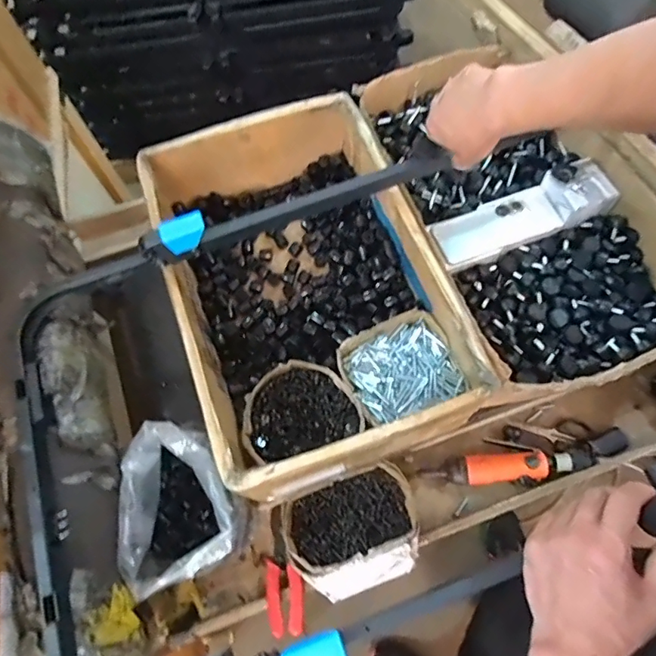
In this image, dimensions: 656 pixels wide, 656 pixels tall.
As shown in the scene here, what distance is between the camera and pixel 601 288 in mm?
739

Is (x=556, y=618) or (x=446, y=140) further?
(x=446, y=140)

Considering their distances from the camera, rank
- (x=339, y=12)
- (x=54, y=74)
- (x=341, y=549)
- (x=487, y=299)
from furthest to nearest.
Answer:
1. (x=339, y=12)
2. (x=54, y=74)
3. (x=487, y=299)
4. (x=341, y=549)

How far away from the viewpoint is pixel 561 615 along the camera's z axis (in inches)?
16.05

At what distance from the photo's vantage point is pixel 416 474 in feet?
2.437

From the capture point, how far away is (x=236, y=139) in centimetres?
77.2

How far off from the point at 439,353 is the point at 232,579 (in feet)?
1.451

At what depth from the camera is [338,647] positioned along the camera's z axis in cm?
42.1

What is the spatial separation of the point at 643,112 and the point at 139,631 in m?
0.701

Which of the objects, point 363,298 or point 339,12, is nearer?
point 363,298

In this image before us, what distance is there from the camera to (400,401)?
0.676 m

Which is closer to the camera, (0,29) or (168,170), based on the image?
(168,170)

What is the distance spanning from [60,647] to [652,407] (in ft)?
2.775

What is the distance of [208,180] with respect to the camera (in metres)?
0.843

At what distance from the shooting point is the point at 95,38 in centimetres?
136.9

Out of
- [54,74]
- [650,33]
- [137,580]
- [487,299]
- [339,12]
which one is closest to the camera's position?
[650,33]

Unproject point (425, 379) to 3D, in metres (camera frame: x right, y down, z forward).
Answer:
(0.135, 0.071, 0.684)

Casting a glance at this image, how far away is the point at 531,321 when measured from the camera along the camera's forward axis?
0.733 m

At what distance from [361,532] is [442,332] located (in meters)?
0.297

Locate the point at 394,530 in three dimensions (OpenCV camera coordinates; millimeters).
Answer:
(90, 271, 661)

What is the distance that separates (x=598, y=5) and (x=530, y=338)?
1.978 feet

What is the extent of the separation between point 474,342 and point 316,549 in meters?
0.345

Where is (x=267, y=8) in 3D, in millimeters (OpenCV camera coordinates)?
(-160, -850, 1312)
